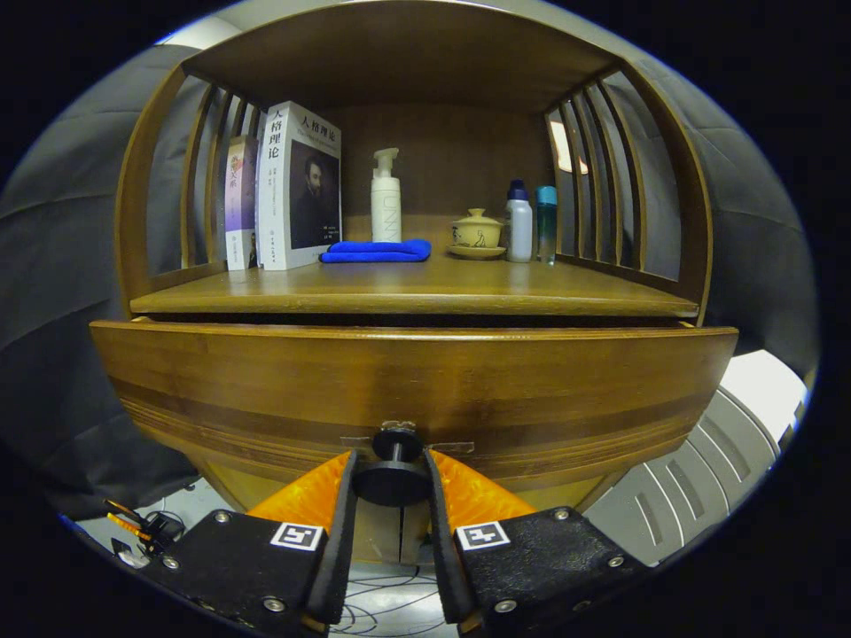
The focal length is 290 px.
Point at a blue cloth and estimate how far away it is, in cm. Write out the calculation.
Position in the image: (377, 252)
Endpoints: (324, 252), (431, 250)
Size in the image = sqrt((431 - 324)^2 + (252 - 250)^2) = 107 px
Real size ≈ 14.3 cm
Depth = focal length * real size / size in the image = 290 * 14.3 / 107 = 38.8 cm
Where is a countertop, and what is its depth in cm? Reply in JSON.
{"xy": [417, 288], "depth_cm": 18.7}
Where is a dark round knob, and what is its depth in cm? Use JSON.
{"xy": [391, 481], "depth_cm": 10.5}
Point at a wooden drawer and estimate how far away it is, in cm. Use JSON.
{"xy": [409, 390], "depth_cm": 12.7}
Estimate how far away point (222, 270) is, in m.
0.355
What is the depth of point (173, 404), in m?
0.153
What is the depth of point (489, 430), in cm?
13.2
